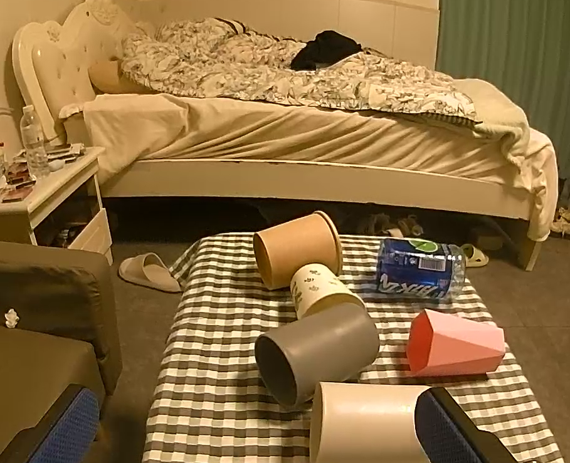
The nightstand @ (32, 201) closer than the white cup @ (363, 426)? Write 1 for yes and 0 for no.
0

The tan cup @ (297, 249) closer than the small patterned cup @ (323, 288)? Write 1 for yes and 0 for no.
0

The grey cup @ (320, 351) closer than the surface at (501, 168)? Write 1 for yes and 0 for no.
1

The surface at (21, 114) closer than the pink faceted cup @ (457, 346)? Write 1 for yes and 0 for no.
0

The surface at (231, 309) closer than the surface at (205, 199)? Write 1 for yes and 0 for no.
1

The surface at (165, 269) closer than the surface at (321, 403)? Write 1 for yes and 0 for no.
0

Please tell me the depth of the surface at (194, 158) as seen from the camera. (Unit: mm)
~1304 mm

From the small patterned cup @ (323, 288), how far is the white cup @ (363, 426)? (Unit: mm)
~158 mm

